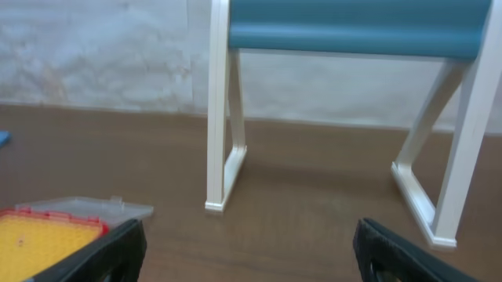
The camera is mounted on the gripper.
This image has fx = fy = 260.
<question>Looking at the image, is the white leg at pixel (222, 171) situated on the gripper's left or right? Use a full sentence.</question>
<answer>In this image, the white leg at pixel (222, 171) sits on the gripper's left.</answer>
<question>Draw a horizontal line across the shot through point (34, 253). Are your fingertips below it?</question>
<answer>No.</answer>
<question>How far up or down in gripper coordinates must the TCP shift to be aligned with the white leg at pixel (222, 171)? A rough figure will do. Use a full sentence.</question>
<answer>In gripper coordinates, the vertical correction needed to align with the white leg at pixel (222, 171) is 12 centimetres down.</answer>
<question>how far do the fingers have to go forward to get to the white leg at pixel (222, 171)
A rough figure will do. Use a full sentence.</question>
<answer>In the pointing direction, the distance still to close between the jaws and the white leg at pixel (222, 171) is 21 centimetres.</answer>
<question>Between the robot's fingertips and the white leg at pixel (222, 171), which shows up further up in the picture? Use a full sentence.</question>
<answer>In the picture, the white leg at pixel (222, 171) appears further up.</answer>
